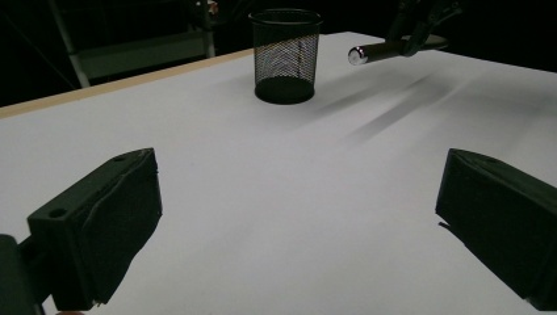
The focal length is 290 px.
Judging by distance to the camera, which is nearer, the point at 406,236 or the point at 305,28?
the point at 406,236

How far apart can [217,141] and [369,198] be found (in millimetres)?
163

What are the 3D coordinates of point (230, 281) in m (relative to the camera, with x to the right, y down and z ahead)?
(-0.029, 0.076, 0.175)

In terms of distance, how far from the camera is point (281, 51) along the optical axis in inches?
13.11

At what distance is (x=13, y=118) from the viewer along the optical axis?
0.337 meters

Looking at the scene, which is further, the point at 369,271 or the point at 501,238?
the point at 369,271

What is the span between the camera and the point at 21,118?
1.105 ft

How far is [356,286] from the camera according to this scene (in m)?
0.173

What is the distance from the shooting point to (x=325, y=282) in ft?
0.574

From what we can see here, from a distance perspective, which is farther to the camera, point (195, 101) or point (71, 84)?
point (71, 84)

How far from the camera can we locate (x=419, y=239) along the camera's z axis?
0.660 ft

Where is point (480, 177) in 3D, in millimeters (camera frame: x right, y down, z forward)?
(54, 5, 75)

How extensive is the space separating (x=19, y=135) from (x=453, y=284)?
16.68 inches

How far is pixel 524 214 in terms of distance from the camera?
0.065 metres

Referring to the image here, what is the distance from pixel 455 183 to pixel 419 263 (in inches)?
4.98

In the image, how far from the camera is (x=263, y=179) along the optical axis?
0.253 m
